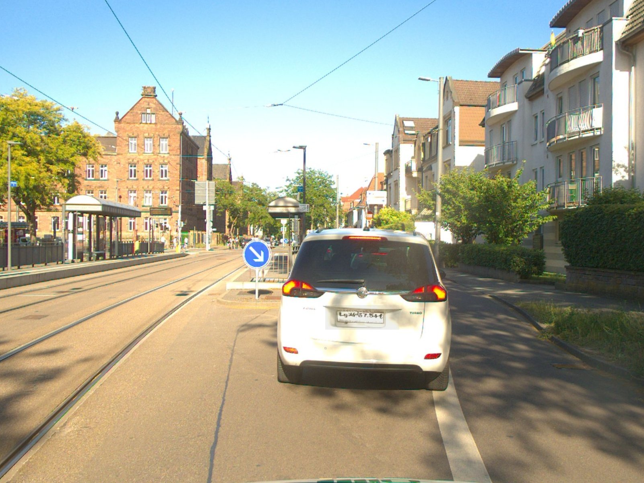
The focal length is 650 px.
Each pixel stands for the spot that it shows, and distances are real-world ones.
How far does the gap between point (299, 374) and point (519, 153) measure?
102 feet

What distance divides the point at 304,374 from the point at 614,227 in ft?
41.0

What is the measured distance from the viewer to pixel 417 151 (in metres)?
66.1

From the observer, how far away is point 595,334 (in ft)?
33.0

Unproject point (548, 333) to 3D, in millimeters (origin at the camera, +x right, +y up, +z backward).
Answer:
(3870, -1491, -11037)

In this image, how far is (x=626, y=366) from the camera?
25.9ft

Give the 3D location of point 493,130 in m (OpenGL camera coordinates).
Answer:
(10.44, 6.45, -39.36)

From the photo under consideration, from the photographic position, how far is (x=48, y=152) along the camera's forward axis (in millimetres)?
56315

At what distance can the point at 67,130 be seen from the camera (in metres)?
56.1

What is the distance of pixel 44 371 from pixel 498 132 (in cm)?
3474

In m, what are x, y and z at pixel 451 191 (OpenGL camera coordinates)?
(7.17, 2.64, -35.74)

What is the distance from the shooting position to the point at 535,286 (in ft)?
69.6

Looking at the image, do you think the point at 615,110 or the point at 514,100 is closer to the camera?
the point at 615,110

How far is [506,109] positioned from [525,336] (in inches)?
1069

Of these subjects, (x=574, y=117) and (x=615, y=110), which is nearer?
(x=615, y=110)

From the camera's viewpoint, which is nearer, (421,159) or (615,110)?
(615,110)

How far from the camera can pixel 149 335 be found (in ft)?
33.9

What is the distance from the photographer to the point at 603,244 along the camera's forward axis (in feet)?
54.9

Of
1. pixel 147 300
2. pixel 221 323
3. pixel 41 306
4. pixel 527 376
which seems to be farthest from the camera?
pixel 147 300

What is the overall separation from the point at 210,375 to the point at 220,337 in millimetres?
2700

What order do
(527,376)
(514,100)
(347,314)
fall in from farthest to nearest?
(514,100) → (527,376) → (347,314)

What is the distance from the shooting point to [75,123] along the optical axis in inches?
2209

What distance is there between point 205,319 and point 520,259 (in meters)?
14.5
